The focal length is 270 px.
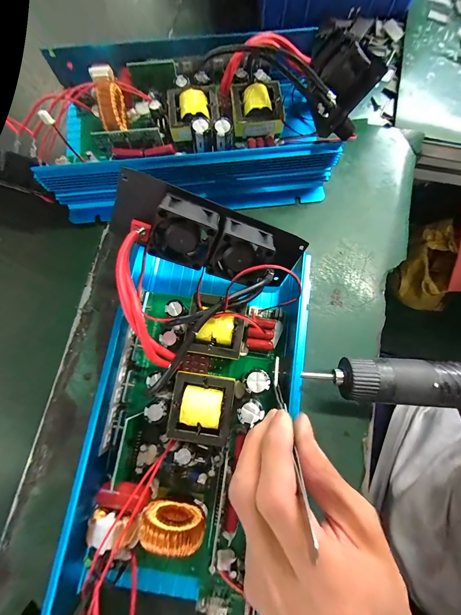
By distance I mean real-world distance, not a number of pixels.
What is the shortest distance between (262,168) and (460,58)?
299 millimetres

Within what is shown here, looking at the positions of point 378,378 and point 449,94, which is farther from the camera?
point 449,94

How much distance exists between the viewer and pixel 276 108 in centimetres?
24.7

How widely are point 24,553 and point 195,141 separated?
0.361 metres

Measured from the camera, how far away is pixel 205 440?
18.7 centimetres

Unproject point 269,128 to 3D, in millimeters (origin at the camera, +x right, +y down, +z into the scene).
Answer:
(37, -168, 250)

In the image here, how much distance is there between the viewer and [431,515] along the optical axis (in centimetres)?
28.5

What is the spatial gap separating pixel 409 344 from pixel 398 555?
0.925 metres

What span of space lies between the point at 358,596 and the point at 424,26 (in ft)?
1.743

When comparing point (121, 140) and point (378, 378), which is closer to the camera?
point (378, 378)

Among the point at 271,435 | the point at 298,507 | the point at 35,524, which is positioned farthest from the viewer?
the point at 35,524

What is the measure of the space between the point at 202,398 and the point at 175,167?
0.642 ft

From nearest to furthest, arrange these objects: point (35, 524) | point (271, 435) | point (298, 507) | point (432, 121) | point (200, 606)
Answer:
point (298, 507) → point (271, 435) → point (200, 606) → point (35, 524) → point (432, 121)

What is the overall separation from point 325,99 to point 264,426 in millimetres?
242

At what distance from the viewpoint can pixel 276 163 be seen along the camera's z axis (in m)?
0.236

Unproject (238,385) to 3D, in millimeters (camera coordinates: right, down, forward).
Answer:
(7, 64, 218)

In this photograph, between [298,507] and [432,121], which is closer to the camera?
[298,507]

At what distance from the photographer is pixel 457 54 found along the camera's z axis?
308 millimetres

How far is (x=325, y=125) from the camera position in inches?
8.73

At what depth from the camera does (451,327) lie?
955mm

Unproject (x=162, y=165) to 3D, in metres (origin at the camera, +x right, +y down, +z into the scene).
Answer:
(-0.059, -0.123, 0.232)

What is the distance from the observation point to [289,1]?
29.4 centimetres

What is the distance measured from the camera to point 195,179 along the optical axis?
0.249m
